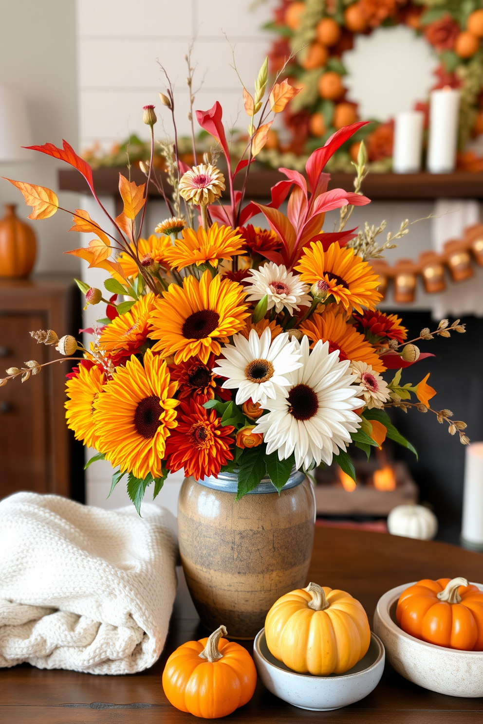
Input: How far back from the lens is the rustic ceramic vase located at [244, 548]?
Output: Approx. 1036 mm
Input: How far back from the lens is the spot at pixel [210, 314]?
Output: Approx. 988 mm
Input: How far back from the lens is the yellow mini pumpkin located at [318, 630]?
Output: Approx. 952 mm
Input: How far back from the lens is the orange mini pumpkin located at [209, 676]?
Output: Approx. 953 mm
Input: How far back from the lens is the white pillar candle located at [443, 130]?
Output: Approx. 2253 mm
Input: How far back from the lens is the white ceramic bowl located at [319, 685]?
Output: Approx. 951 mm
